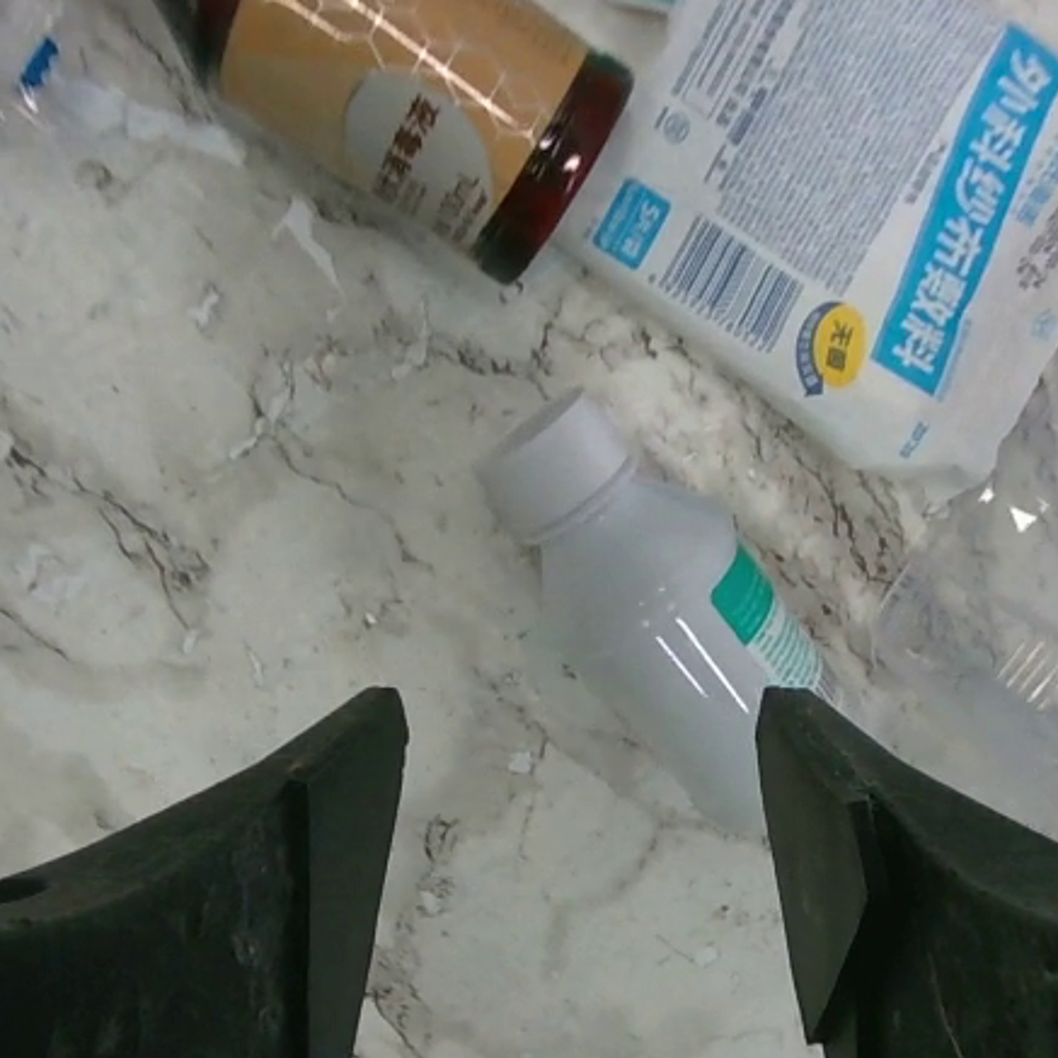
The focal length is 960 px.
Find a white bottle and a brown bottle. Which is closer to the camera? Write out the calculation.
White bottle: at (664, 616), depth: about 19.0 cm
Brown bottle: at (466, 110), depth: about 15.2 cm
Comparison: 15.2 < 19.0
Closer: brown bottle
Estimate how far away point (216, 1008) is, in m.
0.078
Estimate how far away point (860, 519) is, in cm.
23.5
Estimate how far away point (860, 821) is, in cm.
9.1
